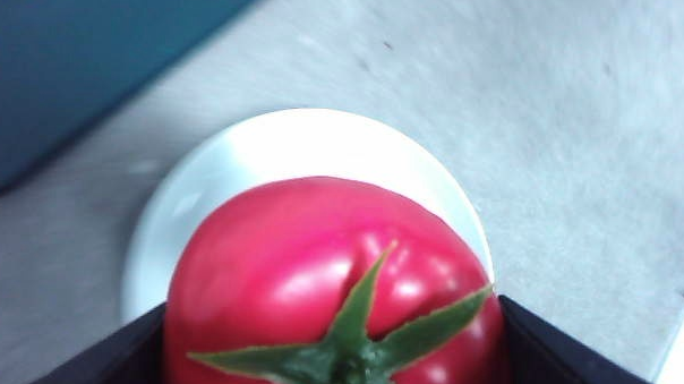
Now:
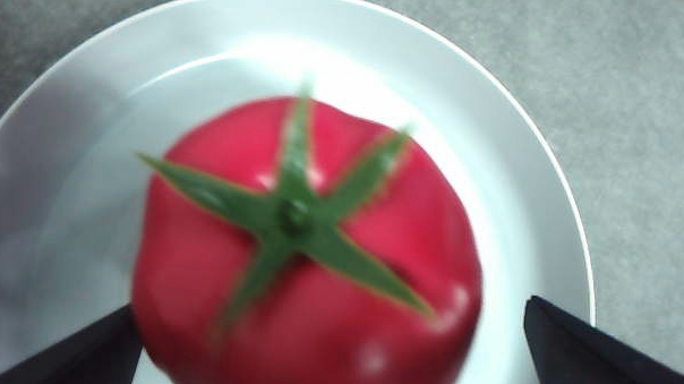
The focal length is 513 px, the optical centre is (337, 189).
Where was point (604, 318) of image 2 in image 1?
hidden
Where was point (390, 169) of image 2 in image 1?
moved
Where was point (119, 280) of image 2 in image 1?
hidden
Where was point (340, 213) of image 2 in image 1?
moved
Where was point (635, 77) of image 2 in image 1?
[530, 171]
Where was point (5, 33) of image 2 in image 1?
[173, 123]
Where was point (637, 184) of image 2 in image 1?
[530, 234]
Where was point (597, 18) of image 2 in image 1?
[507, 136]
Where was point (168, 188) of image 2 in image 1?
moved
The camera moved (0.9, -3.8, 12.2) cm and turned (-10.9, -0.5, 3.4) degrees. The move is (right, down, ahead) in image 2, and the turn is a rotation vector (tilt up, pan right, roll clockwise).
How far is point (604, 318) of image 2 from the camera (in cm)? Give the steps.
Match in image 1: hidden, so can't triangulate
Depth: about 18.6 cm
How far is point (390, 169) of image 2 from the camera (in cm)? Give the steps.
Match in image 1: it moved, so can't triangulate
Depth: about 10.8 cm
